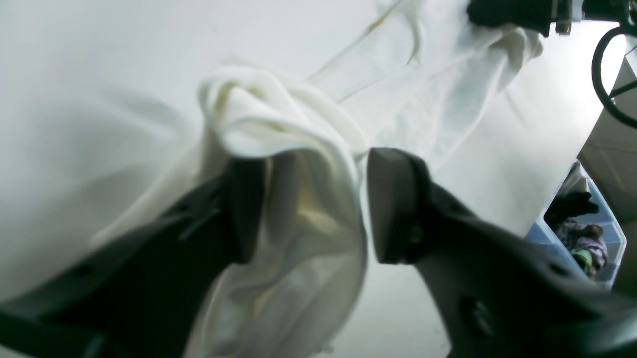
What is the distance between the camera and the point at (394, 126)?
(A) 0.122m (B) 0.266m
B
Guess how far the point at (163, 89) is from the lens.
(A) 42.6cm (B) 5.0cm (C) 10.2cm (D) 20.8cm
D
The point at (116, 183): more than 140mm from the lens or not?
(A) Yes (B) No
A
